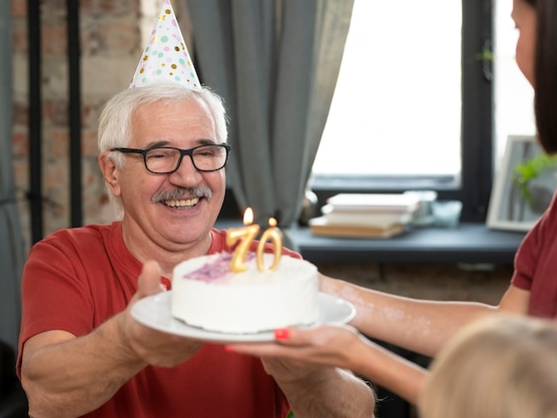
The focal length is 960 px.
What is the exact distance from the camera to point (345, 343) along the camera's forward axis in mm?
1312

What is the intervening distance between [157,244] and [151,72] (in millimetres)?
393

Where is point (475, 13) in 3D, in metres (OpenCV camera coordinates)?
(0.71, -0.71, 3.48)

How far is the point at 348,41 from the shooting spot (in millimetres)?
3563

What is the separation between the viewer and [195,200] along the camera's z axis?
2064 mm

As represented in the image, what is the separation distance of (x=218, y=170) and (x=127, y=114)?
0.23 meters

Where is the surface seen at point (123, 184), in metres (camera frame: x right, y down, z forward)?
(-0.34, -0.05, 2.13)

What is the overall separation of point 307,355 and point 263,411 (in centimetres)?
74

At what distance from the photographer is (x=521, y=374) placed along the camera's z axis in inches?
36.1

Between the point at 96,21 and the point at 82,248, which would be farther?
the point at 96,21

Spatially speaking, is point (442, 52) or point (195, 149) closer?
point (195, 149)

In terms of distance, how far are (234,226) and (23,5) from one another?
1.04 metres

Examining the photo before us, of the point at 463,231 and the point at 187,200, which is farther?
the point at 463,231

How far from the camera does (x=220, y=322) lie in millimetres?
1353

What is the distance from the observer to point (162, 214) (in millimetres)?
2049

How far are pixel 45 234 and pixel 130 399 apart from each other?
1523mm

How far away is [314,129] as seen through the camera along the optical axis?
10.5 feet

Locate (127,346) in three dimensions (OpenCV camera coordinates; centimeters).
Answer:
(-25, 23, 159)

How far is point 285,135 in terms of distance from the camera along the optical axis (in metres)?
3.15

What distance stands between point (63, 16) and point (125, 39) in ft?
0.78

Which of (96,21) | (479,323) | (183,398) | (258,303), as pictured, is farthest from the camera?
(96,21)

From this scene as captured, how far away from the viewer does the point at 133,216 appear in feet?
6.89

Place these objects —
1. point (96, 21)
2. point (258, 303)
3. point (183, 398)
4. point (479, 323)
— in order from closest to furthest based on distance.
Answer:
point (479, 323) < point (258, 303) < point (183, 398) < point (96, 21)
